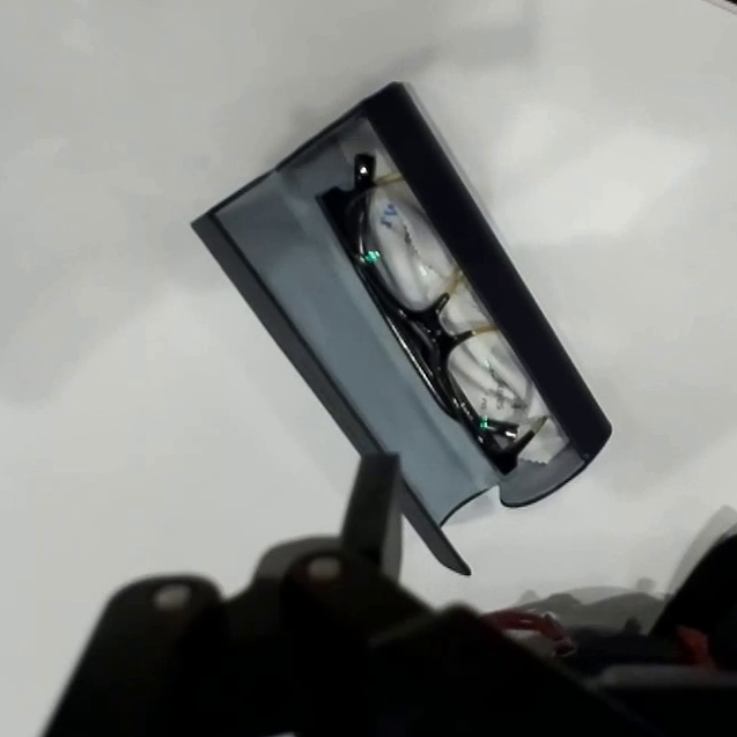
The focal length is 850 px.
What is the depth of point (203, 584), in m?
0.112
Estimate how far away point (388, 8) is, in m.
0.313
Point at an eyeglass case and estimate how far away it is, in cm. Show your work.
Position in the image: (267, 234)
Edges: (296, 151), (544, 496)
Apparent size = sqrt((544 - 296)**2 + (496 - 151)**2) = 425 px
True size ~ 16.7 cm
Depth = focal length * true size / apparent size = 850 * 16.7 / 425 = 33.4 cm
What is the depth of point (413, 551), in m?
0.387
